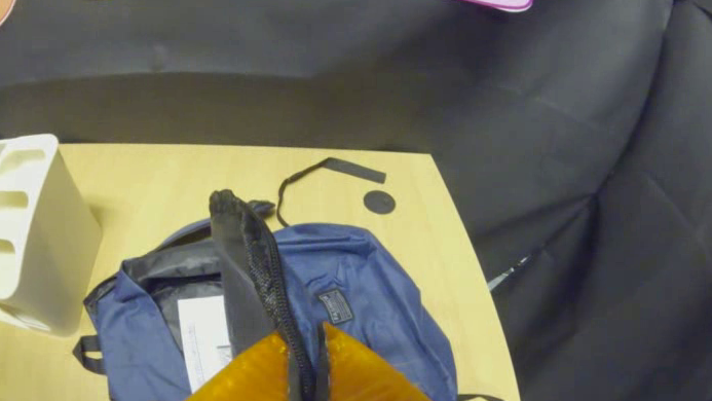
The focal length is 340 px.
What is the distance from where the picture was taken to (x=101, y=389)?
0.826ft

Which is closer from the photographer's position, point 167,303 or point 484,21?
point 167,303

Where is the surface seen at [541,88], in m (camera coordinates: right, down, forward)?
(0.343, -0.226, 0.517)

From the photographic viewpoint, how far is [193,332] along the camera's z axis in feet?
1.042

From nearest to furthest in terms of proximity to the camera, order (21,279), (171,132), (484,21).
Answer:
(21,279) → (484,21) → (171,132)

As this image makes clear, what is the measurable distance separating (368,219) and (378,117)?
207mm

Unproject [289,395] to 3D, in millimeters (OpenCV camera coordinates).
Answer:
(-18, 67, 85)

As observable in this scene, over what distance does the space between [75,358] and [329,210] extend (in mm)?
457

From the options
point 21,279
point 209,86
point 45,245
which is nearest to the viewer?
point 21,279

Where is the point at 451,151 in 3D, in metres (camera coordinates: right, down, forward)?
(0.192, -0.110, 0.651)

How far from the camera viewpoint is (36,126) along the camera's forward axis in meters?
0.485

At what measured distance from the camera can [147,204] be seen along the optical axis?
0.483 m

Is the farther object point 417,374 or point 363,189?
point 363,189

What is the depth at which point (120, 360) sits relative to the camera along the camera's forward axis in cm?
26.9

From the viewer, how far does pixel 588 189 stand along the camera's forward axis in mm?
659

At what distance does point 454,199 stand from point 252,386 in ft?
2.277

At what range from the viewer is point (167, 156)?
1.878 feet

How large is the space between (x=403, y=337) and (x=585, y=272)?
60.8 centimetres

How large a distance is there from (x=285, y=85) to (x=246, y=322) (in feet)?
1.496

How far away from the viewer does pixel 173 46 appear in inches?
16.88

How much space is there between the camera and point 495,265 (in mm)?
897

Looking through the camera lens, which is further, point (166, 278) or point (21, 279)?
point (166, 278)

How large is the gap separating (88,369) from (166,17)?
0.582 meters
